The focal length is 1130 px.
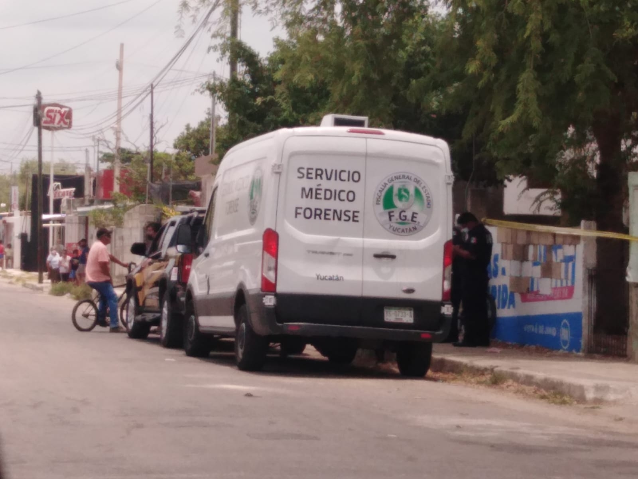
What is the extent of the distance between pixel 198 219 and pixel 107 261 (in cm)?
359

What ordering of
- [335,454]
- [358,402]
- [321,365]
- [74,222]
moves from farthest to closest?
[74,222], [321,365], [358,402], [335,454]

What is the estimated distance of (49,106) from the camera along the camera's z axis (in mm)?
68250

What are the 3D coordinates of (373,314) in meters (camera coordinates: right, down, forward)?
(0.57, 0.79, 11.88)

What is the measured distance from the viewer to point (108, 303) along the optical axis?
19.6 metres

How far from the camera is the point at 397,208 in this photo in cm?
1200

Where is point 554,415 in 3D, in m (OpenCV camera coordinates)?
(2.02, 1.51, 9.67)

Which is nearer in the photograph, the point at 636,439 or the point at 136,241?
the point at 636,439

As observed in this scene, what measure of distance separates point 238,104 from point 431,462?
22225mm

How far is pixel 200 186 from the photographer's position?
45.5m

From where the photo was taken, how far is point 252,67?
29.2 m

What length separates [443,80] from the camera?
52.3 ft

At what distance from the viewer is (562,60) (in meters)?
13.6

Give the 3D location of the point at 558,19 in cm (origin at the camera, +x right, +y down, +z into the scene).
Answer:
(290, -266, 1360)

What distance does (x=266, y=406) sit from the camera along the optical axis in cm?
925

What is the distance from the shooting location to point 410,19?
1608 cm

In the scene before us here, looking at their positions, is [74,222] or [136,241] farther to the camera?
[74,222]

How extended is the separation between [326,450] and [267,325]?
14.8 feet

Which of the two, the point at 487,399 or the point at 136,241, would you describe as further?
the point at 136,241

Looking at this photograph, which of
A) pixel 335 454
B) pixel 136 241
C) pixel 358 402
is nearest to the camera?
pixel 335 454

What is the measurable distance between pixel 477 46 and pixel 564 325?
12.1ft

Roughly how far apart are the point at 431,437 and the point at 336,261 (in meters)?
4.11

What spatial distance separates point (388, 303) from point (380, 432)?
3919 mm
